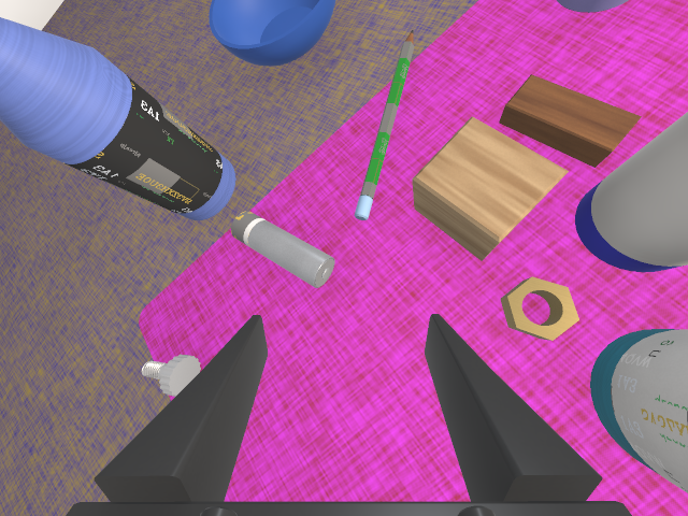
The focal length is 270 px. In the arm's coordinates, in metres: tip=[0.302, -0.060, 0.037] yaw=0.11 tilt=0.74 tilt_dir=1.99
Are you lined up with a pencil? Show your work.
Pencil: at (385, 130)
Where the gripper would land, going straight down: (381, 329)
Gap right in the image ≈ 0.008 m
Gap up in the image ≈ 0.125 m
Image right, in the arm's axes = (cos(yaw), sin(yaw)) = (cos(0.11), sin(0.11)) = (0.994, 0.110)
Image up, in the arm's axes = (-sin(yaw), cos(yaw)) = (-0.110, 0.994)
Move = gap right × image right + gap up × image up = 0.008 × (0.994, 0.110) + 0.125 × (-0.110, 0.994) = (-0.006, 0.125) m
New position = tip + move = (0.302, -0.060) + (-0.006, 0.125) = (0.296, 0.065) m
Length of the move = √((-0.006)² + 0.125²) = 0.125 m
Lined up (within 0.02 m)? 0.125 ≥ 0.02, so no
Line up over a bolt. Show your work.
Bolt: at (173, 373)
Where the gripper would land, going straight down: (381, 329)
Gap right in the image ≈ -0.122 m
Gap up in the image ≈ -0.025 m
Image right, in the arm's axes = (cos(yaw), sin(yaw)) = (cos(0.11), sin(0.11)) = (0.994, 0.110)
Image up, in the arm's axes = (-sin(yaw), cos(yaw)) = (-0.110, 0.994)
Move = gap right × image right + gap up × image up = -0.122 × (0.994, 0.110) + (-0.025) × (-0.110, 0.994) = (-0.119, -0.038) m
New position = tip + move = (0.302, -0.060) + (-0.119, -0.038) = (0.183, -0.098) m
Length of the move = √((-0.119)² + (-0.038)²) = 0.125 m
Lined up before moving (within 0.02 m)? 0.125 ≥ 0.02, so no
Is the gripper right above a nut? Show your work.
Nut: at (555, 301)
Where the gripper would land, going straight down: (381, 329)
Gap right in the image ≈ 0.084 m
Gap up in the image ≈ 0.013 m
Image right, in the arm's axes = (cos(yaw), sin(yaw)) = (cos(0.11), sin(0.11)) = (0.994, 0.110)
Image up, in the arm's axes = (-sin(yaw), cos(yaw)) = (-0.110, 0.994)
Move = gap right × image right + gap up × image up = 0.084 × (0.994, 0.110) + 0.013 × (-0.110, 0.994) = (0.082, 0.022) m
New position = tip + move = (0.302, -0.060) + (0.082, 0.022) = (0.384, -0.038) m
Length of the move = √(0.082² + 0.022²) = 0.085 m
Lined up (within 0.02 m)? 0.085 ≥ 0.02, so no
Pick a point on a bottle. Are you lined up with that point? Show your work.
Bottle: at (105, 124)
Where the gripper would land, going straight down: (381, 329)
Gap right in the image ≈ -0.114 m
Gap up in the image ≈ 0.095 m
Image right, in the arm's axes = (cos(yaw), sin(yaw)) = (cos(0.11), sin(0.11)) = (0.994, 0.110)
Image up, in the arm's axes = (-sin(yaw), cos(yaw)) = (-0.110, 0.994)
Move = gap right × image right + gap up × image up = -0.114 × (0.994, 0.110) + 0.095 × (-0.110, 0.994) = (-0.124, 0.082) m
New position = tip + move = (0.302, -0.060) + (-0.124, 0.082) = (0.178, 0.022) m
Length of the move = √((-0.124)² + 0.082²) = 0.149 m
Lined up (within 0.02 m)? 0.149 ≥ 0.02, so no
